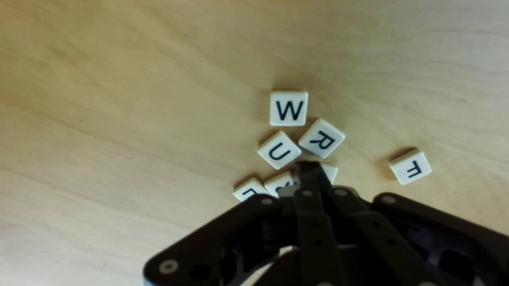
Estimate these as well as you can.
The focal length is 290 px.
**Question:** How far into the scene is the tile seen at (288,101), counting from the camera?
**Answer:** 14.5 cm

**Question:** I need the width of the tile seen at (288,101).
**Answer:** 1.8 cm

